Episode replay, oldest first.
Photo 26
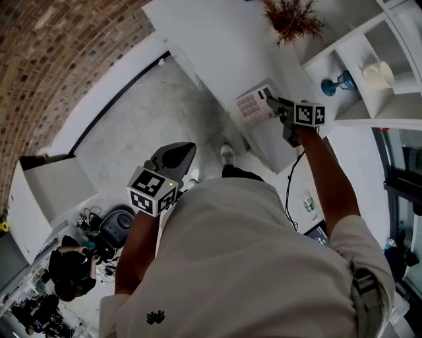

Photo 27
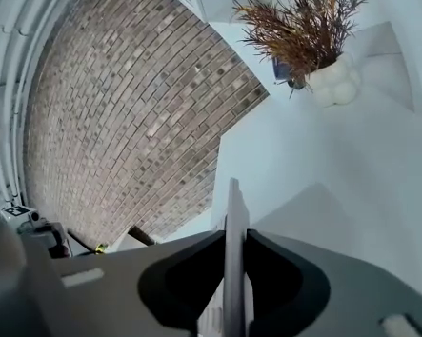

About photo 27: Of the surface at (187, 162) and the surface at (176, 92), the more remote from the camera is the surface at (187, 162).
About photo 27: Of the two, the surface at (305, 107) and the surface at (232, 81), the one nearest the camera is the surface at (305, 107).
